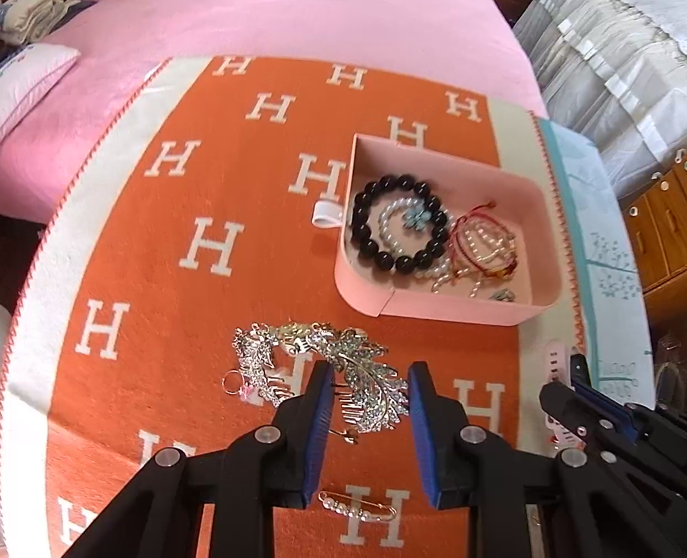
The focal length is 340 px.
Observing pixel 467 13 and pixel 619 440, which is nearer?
pixel 619 440

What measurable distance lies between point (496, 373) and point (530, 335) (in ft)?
0.17

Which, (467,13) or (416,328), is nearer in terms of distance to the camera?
(416,328)

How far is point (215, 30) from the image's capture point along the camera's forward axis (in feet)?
2.04

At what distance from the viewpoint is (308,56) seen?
58.5 cm

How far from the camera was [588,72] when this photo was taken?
940 mm

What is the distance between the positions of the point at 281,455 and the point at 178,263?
0.22m

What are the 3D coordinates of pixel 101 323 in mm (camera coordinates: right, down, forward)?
(-197, 35, 221)

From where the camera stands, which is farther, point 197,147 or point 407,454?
point 197,147

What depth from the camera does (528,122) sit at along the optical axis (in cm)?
37.9

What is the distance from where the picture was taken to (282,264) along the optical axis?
0.847 ft

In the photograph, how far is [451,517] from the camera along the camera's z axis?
191 millimetres

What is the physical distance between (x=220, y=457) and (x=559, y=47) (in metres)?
1.89

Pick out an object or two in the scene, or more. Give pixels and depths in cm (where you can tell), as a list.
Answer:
- pink bed (271, 4): 70.8 cm
- silver rhinestone hair comb (293, 351)
- orange H-patterned blanket (172, 273): 24.5 cm
- pearl pin (356, 504): 19.2 cm

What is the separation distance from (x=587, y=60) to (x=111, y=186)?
5.343ft

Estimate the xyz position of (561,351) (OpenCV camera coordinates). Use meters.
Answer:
(0.129, 0.044, 0.169)

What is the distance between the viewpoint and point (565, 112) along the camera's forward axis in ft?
3.80

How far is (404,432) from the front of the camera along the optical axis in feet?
0.71
